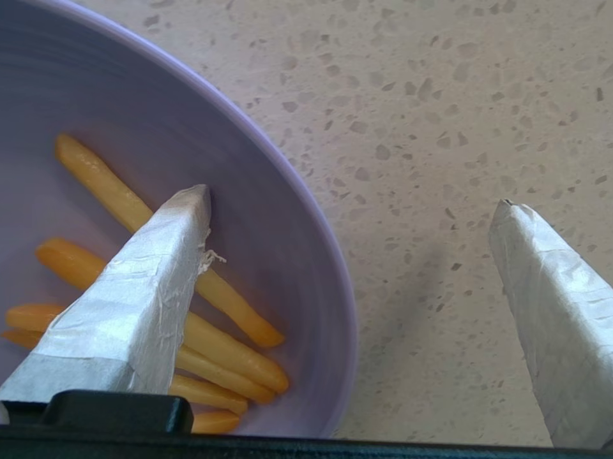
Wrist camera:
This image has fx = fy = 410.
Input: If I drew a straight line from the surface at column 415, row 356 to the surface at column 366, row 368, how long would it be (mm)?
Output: 20 mm
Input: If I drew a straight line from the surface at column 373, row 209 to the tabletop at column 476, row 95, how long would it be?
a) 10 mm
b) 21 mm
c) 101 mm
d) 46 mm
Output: d
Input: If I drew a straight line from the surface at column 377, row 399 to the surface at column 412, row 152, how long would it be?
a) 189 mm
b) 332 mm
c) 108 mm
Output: c
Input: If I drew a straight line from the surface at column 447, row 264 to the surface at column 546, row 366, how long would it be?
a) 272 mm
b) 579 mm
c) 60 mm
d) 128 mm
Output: c
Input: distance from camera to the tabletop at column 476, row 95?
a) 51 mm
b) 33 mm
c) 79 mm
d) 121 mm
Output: d
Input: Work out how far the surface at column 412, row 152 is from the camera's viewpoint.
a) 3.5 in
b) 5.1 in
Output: b
